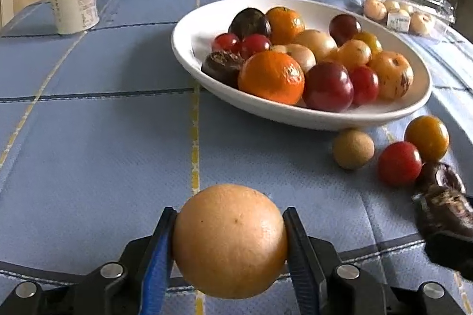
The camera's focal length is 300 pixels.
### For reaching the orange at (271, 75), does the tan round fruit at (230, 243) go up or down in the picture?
up

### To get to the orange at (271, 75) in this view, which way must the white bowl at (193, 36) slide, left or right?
right

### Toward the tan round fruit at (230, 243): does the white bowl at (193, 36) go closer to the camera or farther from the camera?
closer

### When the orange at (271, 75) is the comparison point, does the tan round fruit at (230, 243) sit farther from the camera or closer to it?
closer

